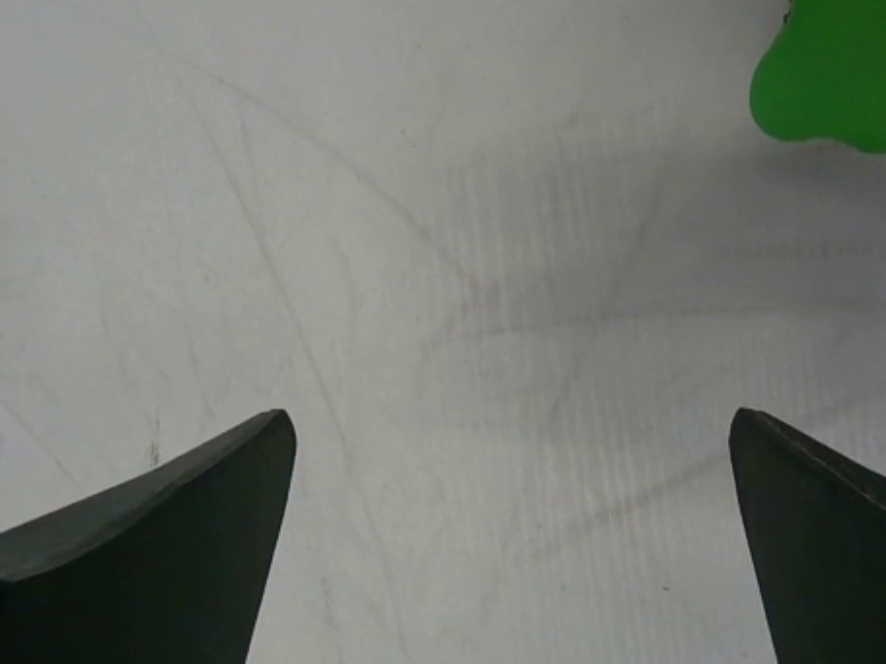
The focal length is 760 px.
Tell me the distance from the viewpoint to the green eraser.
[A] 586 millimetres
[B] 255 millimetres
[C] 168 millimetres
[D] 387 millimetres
C
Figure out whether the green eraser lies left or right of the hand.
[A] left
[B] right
B
